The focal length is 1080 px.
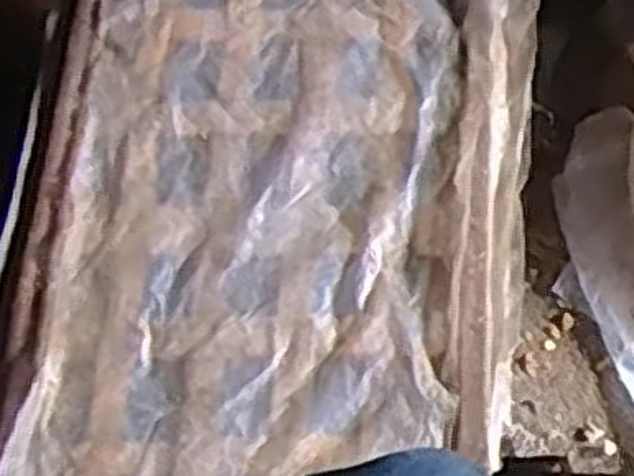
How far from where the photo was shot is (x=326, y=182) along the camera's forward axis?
2.733 feet

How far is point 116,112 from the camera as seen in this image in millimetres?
877

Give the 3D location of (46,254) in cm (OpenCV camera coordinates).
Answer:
(-19.1, 1.2, 82.7)

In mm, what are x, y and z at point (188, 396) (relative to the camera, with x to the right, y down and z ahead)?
(-86, 109, 777)

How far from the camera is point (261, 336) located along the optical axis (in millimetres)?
790

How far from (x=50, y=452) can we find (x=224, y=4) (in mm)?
379

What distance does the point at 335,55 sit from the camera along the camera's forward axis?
0.88 m

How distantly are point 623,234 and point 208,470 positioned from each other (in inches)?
16.76

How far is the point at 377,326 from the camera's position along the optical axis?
0.78 metres

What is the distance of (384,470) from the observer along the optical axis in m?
0.40

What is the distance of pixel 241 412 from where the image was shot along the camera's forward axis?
0.77 metres

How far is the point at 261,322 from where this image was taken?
79.5 centimetres

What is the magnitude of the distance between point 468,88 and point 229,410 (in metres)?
0.31

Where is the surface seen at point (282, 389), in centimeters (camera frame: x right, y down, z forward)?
(-2.2, 10.6, 77.2)

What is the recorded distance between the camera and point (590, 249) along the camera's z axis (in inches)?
37.60

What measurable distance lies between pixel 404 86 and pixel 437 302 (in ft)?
0.60

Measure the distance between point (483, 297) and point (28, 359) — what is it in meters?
0.32

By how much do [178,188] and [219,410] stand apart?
17.9cm
